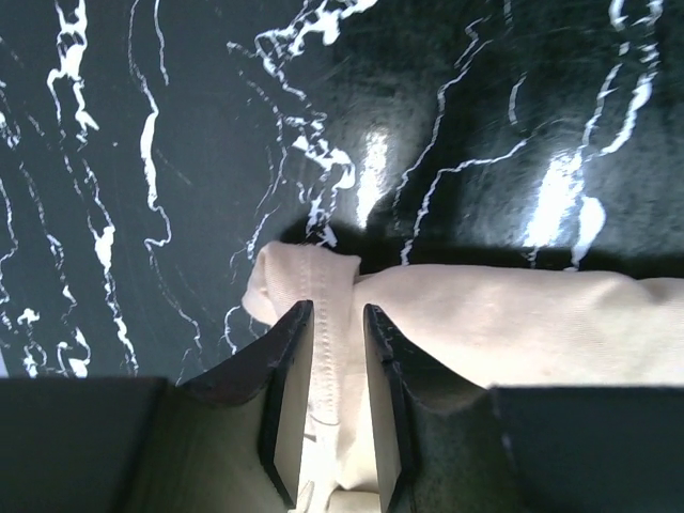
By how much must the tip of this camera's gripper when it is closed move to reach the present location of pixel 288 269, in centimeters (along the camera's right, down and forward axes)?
(-2.1, -1.5, 2.1)

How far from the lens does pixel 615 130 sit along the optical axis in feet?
0.475

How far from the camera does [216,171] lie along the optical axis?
197 mm

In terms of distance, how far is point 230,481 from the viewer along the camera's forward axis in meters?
0.058

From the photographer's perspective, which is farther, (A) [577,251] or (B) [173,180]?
(B) [173,180]

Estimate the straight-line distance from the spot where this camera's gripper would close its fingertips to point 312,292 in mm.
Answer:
22

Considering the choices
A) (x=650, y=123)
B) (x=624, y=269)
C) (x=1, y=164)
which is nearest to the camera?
(x=650, y=123)

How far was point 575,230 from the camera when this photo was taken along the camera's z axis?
16.1 cm

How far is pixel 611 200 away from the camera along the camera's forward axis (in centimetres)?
15.3

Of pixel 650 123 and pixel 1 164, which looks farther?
pixel 1 164

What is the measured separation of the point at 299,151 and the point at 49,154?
145mm

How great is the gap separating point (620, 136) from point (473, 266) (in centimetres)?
6.8

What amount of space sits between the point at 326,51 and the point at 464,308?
0.114 m

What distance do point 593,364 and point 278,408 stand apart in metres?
0.141

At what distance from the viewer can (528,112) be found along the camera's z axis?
0.493 feet

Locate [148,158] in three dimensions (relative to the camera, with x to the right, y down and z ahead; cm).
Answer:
(-9.7, -5.0, 20.5)

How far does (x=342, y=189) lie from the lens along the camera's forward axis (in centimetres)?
18.2

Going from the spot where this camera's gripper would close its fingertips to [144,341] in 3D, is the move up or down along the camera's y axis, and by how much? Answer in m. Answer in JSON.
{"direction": "down", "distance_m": 0.031}

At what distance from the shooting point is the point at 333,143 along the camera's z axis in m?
0.175

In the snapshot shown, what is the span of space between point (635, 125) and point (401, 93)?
82 mm

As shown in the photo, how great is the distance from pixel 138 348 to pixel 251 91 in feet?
0.585

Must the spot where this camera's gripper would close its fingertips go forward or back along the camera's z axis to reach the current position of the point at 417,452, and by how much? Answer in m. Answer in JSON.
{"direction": "back", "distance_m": 0.094}

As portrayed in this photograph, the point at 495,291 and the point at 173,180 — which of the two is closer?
the point at 495,291

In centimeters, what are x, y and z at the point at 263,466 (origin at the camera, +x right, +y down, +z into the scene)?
(-1.3, 3.3, 6.6)

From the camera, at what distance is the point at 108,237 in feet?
0.763

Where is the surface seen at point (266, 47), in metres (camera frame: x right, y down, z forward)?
(-0.031, -0.086, 0.168)

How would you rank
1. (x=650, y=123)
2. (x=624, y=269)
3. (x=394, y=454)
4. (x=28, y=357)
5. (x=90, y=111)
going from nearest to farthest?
(x=394, y=454) → (x=650, y=123) → (x=624, y=269) → (x=90, y=111) → (x=28, y=357)
